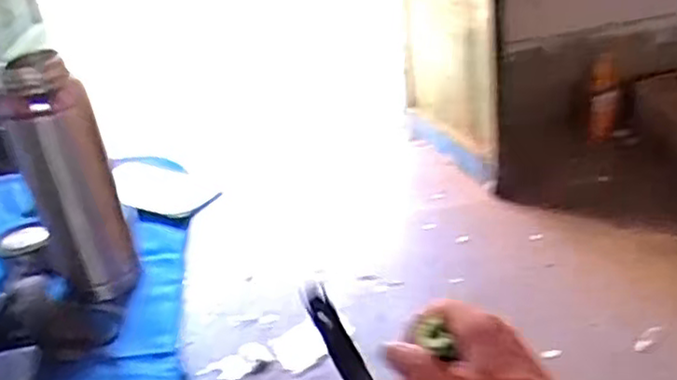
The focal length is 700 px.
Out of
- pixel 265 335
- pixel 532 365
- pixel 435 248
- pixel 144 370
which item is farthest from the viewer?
pixel 435 248

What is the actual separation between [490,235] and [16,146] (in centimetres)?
125.9

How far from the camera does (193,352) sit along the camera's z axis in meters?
1.43

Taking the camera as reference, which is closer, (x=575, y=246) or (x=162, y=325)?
(x=162, y=325)

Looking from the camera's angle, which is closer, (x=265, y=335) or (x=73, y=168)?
(x=73, y=168)

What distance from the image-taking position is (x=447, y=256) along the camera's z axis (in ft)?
5.26

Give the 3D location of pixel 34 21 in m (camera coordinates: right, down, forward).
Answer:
(-0.856, -0.475, 1.920)

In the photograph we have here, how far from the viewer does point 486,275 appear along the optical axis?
1.57 m

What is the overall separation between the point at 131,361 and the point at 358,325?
962 millimetres

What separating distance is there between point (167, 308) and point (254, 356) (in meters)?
0.86

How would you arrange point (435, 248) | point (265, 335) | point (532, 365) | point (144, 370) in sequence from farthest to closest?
point (435, 248)
point (265, 335)
point (144, 370)
point (532, 365)

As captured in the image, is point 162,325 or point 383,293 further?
point 383,293

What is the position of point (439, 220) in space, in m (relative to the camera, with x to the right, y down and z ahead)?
(0.241, 0.072, 1.678)

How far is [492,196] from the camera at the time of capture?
1.72 metres

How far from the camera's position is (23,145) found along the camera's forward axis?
0.56 meters

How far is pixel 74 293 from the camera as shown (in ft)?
2.00

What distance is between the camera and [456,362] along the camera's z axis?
0.46m

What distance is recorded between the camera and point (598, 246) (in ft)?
5.12

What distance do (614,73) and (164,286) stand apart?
5.103ft

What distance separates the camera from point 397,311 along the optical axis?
150.6 centimetres

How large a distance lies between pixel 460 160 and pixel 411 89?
0.26 meters

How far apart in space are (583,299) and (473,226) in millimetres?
289

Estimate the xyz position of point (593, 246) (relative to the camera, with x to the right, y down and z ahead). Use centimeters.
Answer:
(56.2, 12.4, 156.8)
